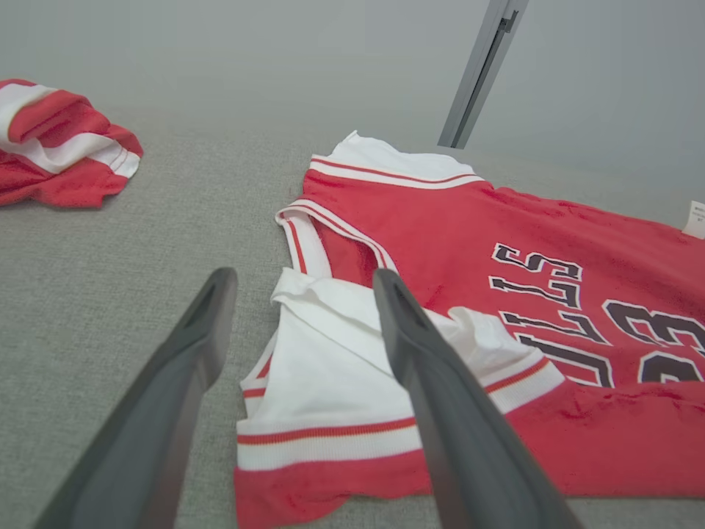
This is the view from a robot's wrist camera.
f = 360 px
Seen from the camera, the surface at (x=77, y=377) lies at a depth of 15.6 centimeters.
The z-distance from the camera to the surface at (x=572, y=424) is 18.2 centimeters.
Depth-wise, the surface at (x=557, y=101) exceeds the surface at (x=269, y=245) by 47.4 centimeters.
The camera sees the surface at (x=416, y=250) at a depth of 24.9 centimeters.
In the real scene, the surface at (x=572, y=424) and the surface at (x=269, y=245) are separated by 19.3 centimeters, point to point.
